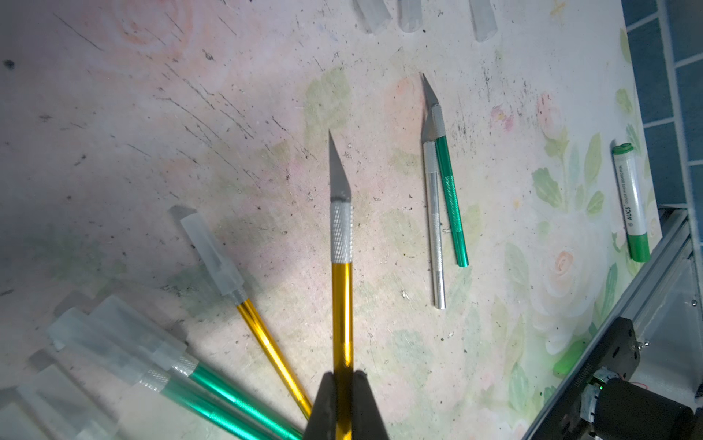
(1) what depth is the spot at (576,397) at
Answer in metres. Number only.
Solution: 0.254
(2) Does the spot at (497,310) fall at a range of less than 0.099 metres from the camera? (Y/N)
Solution: N
(3) What distance is the spot at (268,321) from the camera at (metres)? Number only.
Solution: 0.140
(4) Does the spot at (508,373) appear deeper in the image than the spot at (84,201)? (Y/N)
Solution: Y
(5) Range to the spot at (56,415) (metres)? Number only.
Solution: 0.106
(6) So how far away from us is the spot at (378,122) in this picture (metres)? Number only.
Solution: 0.158
(7) Calculate the distance from the spot at (508,373) to the spot at (497,310). Answer in metres. Number only.
Solution: 0.061
